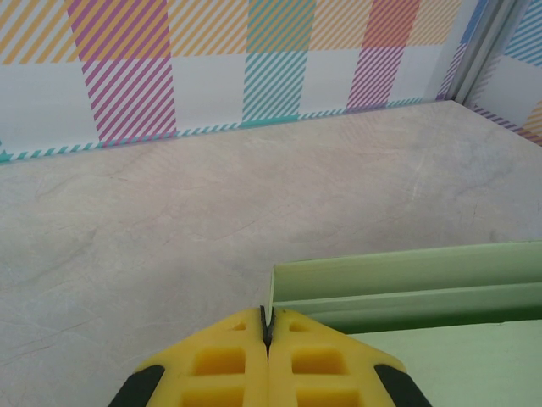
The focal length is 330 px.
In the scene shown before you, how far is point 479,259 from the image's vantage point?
0.105 metres

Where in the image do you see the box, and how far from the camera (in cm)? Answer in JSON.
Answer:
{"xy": [406, 292], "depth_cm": 10.6}

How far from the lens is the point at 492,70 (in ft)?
1.853

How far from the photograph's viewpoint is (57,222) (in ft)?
0.860

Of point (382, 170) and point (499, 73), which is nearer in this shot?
point (382, 170)

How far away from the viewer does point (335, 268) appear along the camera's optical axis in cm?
10.4

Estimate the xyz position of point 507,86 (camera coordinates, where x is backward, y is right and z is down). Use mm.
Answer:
(-551, 404, -198)

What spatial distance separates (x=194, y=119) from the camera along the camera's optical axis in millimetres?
409

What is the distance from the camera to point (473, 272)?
4.19 inches

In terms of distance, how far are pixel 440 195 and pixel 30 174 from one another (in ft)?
1.323

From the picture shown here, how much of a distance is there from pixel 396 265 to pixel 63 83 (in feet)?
1.151

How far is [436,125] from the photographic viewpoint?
0.480m

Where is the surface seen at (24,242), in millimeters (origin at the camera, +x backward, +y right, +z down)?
(-244, -179, 28)

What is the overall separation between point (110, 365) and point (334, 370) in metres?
0.164

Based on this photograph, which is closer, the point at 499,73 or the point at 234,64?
the point at 234,64

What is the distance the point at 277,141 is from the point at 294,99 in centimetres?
9.9

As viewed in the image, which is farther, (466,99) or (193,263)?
(466,99)

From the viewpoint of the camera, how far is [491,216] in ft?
1.077
